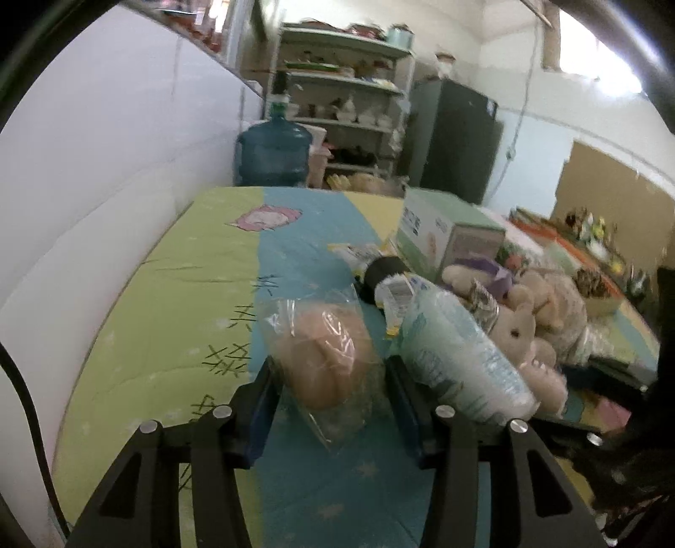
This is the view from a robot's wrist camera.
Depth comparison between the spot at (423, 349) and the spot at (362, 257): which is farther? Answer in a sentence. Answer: The spot at (362, 257) is the more distant one.
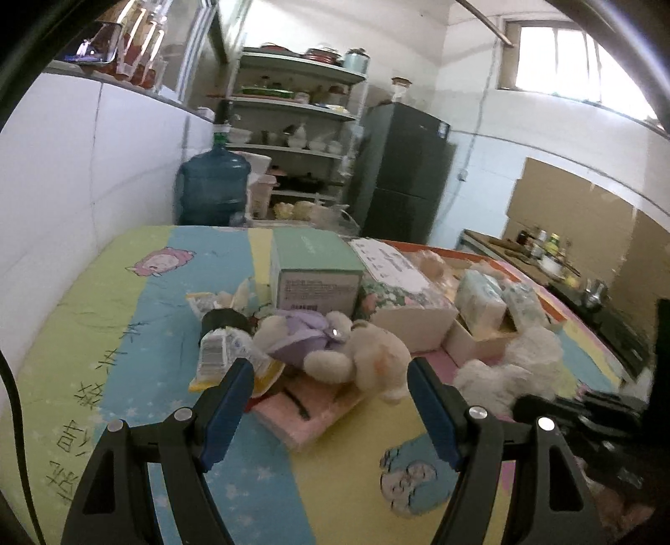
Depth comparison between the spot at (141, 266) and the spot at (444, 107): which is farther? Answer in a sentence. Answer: The spot at (444, 107) is the more distant one.
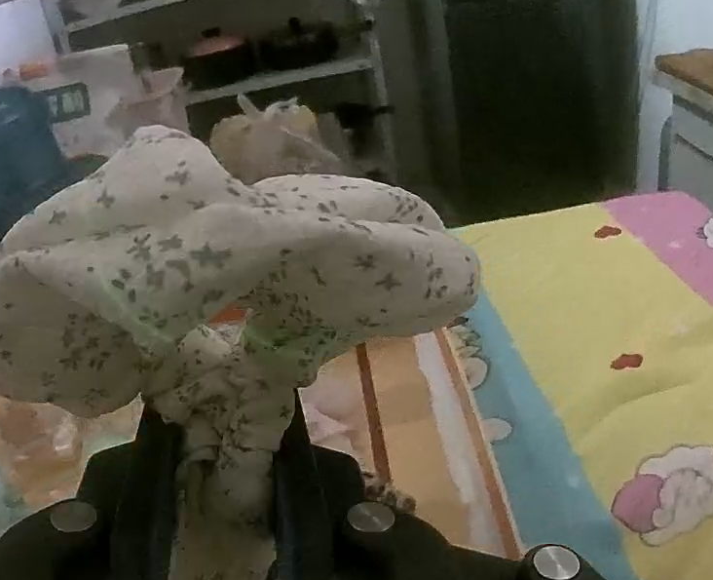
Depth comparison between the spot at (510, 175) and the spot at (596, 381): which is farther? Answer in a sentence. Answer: The spot at (510, 175) is the more distant one.
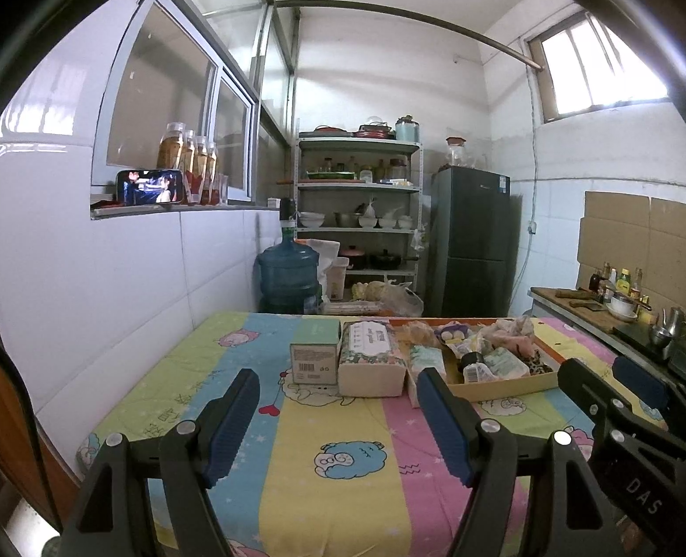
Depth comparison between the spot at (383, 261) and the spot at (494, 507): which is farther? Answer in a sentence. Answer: The spot at (383, 261) is the more distant one.
